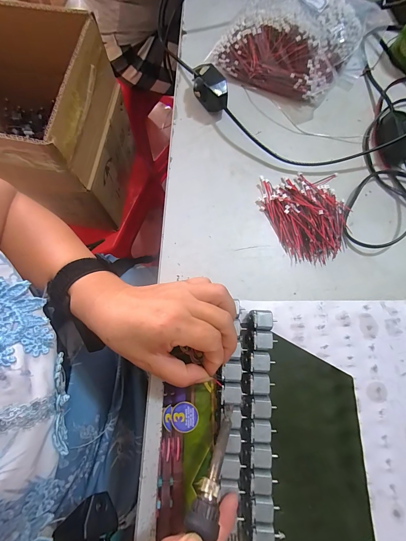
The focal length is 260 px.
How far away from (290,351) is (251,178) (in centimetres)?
19.7

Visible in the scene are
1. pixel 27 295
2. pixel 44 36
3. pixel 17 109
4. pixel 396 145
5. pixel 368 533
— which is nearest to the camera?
pixel 27 295

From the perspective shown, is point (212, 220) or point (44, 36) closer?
point (212, 220)

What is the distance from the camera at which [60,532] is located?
240 mm

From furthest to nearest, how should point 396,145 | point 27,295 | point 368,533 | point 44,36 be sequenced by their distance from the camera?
point 44,36
point 396,145
point 368,533
point 27,295

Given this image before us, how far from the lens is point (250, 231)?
30.1cm

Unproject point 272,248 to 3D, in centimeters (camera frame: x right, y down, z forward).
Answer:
(7.7, -2.5, 29.6)

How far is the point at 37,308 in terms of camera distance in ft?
0.659

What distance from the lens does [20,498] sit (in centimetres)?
16.6

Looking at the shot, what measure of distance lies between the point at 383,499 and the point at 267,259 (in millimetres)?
240

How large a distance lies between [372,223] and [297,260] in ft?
0.323

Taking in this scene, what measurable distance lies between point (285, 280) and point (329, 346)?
0.258ft

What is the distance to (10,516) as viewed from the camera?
6.35 inches

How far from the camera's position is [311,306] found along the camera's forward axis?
11.06 inches

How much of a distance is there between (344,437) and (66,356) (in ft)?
1.032

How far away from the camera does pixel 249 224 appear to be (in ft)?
0.994

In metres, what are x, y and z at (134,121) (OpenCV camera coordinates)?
(-0.190, -0.413, 0.715)

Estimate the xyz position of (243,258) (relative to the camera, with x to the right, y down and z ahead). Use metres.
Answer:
(0.044, -0.014, 0.292)

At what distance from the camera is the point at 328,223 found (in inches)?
11.49

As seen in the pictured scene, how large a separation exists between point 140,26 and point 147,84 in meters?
0.115

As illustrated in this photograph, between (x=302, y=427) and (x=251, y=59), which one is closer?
(x=302, y=427)

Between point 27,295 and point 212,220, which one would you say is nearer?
point 27,295

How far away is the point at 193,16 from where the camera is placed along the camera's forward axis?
0.362m
